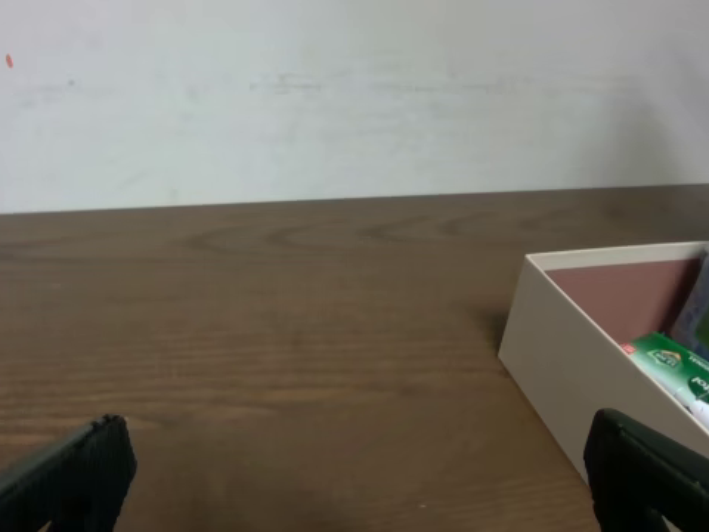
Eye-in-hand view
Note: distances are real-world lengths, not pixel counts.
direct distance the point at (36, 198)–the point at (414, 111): 443 mm
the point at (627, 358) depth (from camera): 241 mm
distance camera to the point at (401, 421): 318 mm
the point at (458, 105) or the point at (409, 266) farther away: the point at (458, 105)
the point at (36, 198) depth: 529 mm
